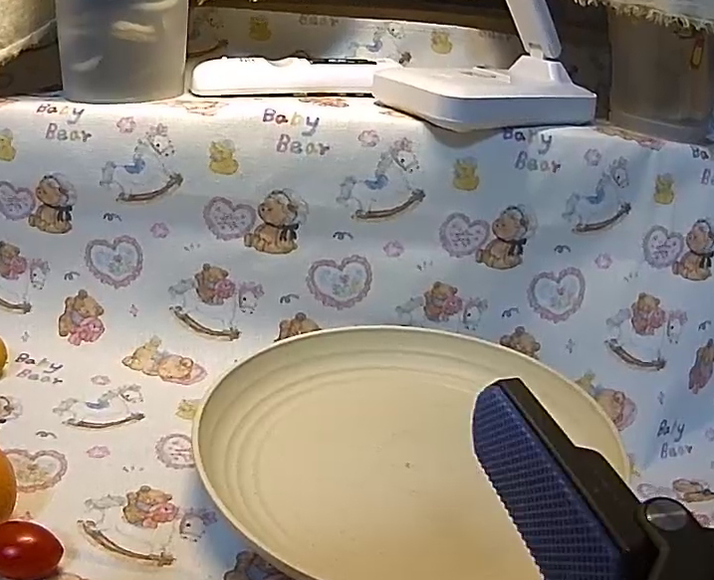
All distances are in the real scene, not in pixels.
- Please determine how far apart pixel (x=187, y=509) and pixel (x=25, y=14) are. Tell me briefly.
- Estimated: 12 inches.
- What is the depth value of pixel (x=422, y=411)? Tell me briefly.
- Approximately 12 inches.
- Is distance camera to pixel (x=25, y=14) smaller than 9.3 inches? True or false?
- false
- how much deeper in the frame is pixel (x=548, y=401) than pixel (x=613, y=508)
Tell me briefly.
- Around 9 inches deeper.
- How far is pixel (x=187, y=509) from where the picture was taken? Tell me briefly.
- 9 inches, roughly.
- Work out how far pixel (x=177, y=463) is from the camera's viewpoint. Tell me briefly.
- Roughly 10 inches.
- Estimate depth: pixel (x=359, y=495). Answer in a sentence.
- It's about 10 inches away.
